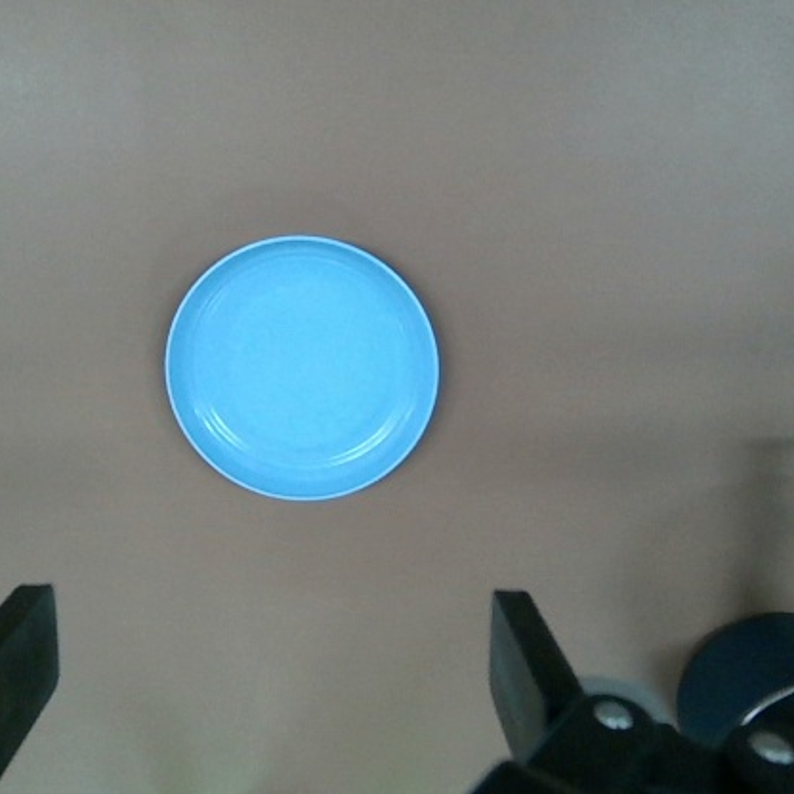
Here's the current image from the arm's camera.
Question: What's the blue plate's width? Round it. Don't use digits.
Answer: twenty centimetres

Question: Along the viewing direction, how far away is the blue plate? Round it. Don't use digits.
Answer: fifty-six centimetres

